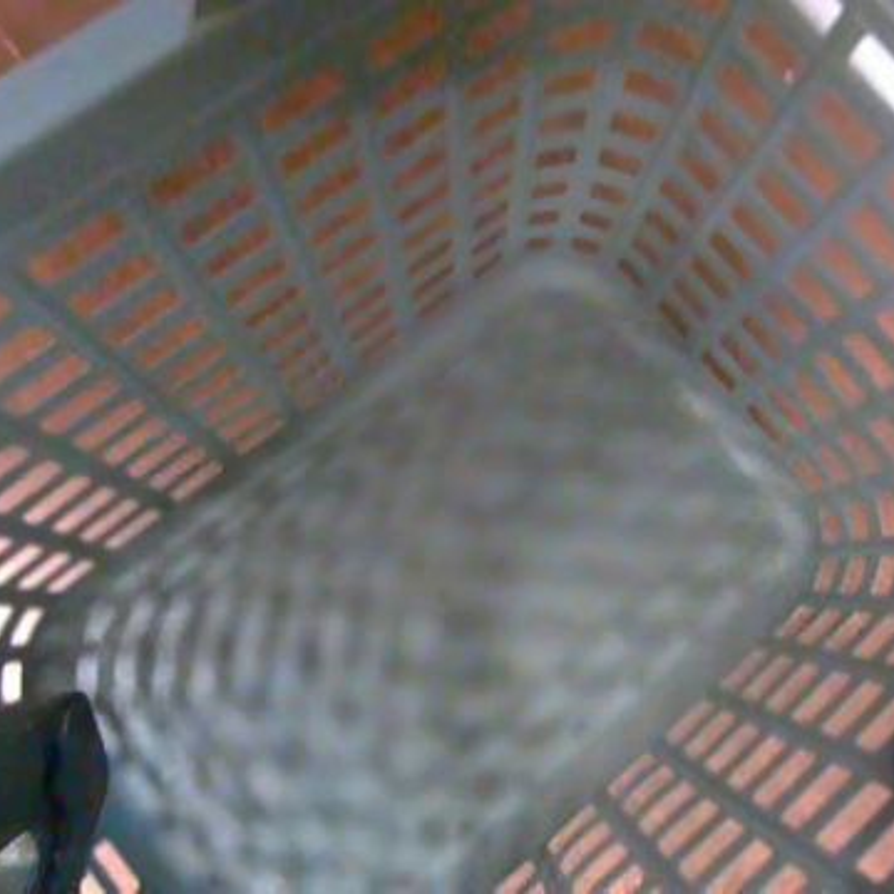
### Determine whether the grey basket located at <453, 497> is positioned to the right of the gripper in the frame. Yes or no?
no

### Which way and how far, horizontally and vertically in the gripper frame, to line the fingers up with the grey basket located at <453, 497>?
2.8 centimeters left, 13.2 centimeters down

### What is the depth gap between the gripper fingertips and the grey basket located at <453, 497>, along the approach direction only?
around 29.0 centimeters

